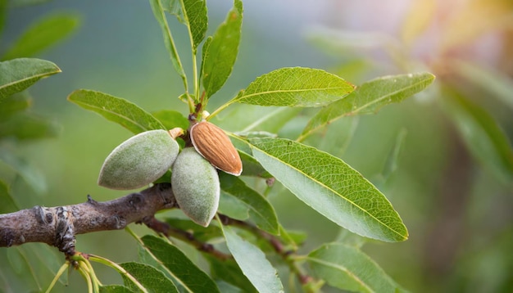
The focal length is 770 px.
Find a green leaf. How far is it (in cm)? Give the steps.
Pixel: (329, 187)
Edges: (252, 138), (406, 236)
Size in pixels = sqrt((406 - 252)^2 + (236 - 138)^2) = 183 px
Physical size: about 7.6 cm
Distance = focal length * physical size / size in pixels = 770 * 7.6 / 183 = 32.0 cm
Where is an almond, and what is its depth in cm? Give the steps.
Pixel: (215, 147)
Edges: (194, 124), (240, 173)
Size in pixels = sqrt((240 - 194)^2 + (173 - 124)^2) = 67 px
Physical size: about 2.8 cm
Distance = focal length * physical size / size in pixels = 770 * 2.8 / 67 = 32.2 cm
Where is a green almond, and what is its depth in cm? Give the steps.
Pixel: (139, 160)
Edges: (98, 183), (174, 140)
Size in pixels = sqrt((174 - 98)^2 + (183 - 140)^2) = 87 px
Physical size: about 3.5 cm
Distance = focal length * physical size / size in pixels = 770 * 3.5 / 87 = 31.0 cm
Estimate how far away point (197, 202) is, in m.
0.309
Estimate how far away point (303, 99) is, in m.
0.326
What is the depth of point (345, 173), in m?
0.321
